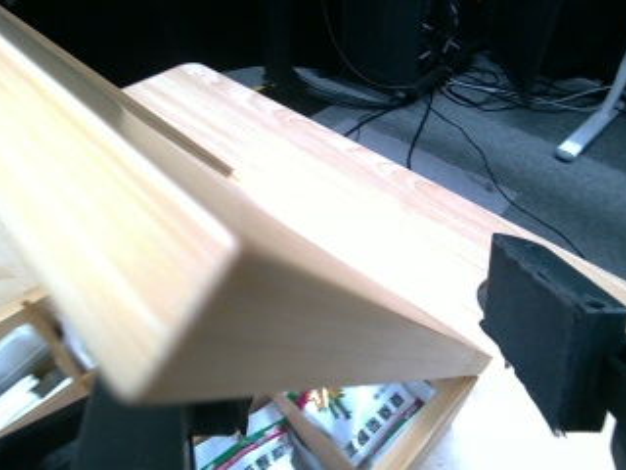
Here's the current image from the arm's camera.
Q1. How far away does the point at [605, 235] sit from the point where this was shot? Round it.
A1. 124 cm

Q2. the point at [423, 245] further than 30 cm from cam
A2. Yes

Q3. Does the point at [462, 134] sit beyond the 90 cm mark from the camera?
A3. Yes

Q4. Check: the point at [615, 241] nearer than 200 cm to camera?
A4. Yes

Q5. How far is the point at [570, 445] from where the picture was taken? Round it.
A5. 26 cm

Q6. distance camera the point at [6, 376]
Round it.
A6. 26 cm

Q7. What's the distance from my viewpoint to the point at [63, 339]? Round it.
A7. 25 cm

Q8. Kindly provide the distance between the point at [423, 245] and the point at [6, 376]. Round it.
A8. 31 cm

